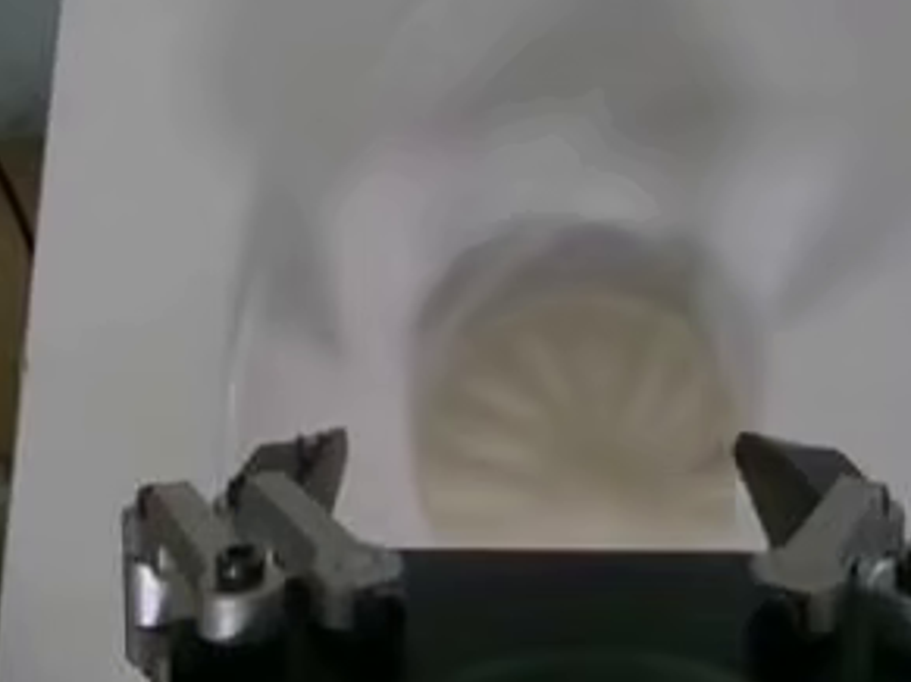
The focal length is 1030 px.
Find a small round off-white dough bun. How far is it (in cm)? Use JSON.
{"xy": [571, 398], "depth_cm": 25.5}
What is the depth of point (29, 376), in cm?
26.5
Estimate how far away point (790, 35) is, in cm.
25.1
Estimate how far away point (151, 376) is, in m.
0.265
